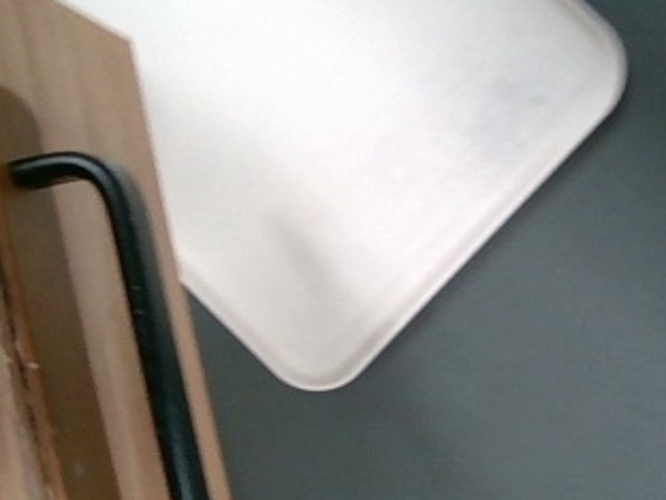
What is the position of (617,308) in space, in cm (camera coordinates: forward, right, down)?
(45.0, 16.1, 3.3)

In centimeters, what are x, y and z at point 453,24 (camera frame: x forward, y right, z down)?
(46.5, 6.9, -12.6)

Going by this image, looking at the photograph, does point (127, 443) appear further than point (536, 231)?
No

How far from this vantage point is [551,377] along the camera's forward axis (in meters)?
0.460

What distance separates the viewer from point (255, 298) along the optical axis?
0.496m

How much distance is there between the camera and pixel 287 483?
1.634 ft

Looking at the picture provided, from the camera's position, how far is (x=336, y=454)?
49.1 centimetres

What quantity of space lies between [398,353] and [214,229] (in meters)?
0.132

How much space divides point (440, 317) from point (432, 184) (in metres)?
0.076

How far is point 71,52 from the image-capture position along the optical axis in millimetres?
303

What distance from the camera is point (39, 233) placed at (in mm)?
244

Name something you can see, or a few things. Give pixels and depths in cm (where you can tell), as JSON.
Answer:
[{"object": "cream tray", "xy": [308, 82], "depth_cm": 48.6}, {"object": "thin black wire handle", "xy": [167, 426]}]

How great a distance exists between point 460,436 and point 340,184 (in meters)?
0.163

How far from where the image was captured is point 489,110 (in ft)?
1.516

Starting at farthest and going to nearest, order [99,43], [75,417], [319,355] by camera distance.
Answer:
1. [319,355]
2. [99,43]
3. [75,417]

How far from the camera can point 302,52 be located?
0.486 meters

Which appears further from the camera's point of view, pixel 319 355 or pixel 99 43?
pixel 319 355

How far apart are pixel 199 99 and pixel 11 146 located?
266mm
